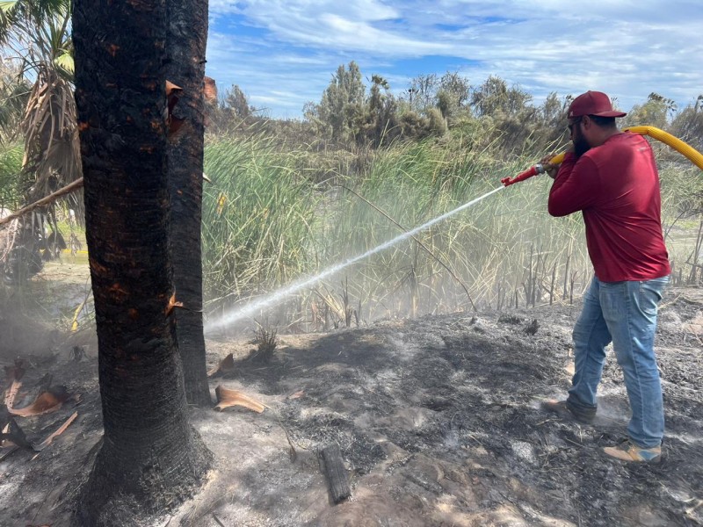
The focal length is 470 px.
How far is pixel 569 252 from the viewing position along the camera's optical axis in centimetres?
770

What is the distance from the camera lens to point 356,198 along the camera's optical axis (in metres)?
6.66

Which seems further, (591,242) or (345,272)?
(345,272)

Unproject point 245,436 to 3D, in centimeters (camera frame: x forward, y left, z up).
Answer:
(274, 62, -101)

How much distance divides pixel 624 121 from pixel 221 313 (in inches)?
497

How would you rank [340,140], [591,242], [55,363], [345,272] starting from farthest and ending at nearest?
1. [340,140]
2. [345,272]
3. [55,363]
4. [591,242]

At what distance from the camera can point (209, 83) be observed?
2791mm

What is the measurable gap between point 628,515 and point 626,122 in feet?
46.1

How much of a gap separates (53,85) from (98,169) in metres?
3.75

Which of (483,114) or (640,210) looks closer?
(640,210)

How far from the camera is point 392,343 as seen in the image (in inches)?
171

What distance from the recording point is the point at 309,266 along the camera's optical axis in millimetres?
6137

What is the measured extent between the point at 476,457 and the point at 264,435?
1251 mm

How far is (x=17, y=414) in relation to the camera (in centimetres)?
313

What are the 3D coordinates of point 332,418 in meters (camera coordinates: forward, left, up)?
(3.00, 0.12, -0.99)

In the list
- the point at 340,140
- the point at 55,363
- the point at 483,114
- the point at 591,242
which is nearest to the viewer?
the point at 591,242

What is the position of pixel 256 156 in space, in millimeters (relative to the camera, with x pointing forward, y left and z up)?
(6266, 1275, 1428)

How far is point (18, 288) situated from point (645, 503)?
6749 mm

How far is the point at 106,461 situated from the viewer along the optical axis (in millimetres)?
2086

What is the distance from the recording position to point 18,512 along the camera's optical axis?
7.33 ft

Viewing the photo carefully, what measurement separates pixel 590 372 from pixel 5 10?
21.6ft

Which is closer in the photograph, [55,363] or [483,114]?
[55,363]

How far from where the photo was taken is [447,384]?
3.61 metres
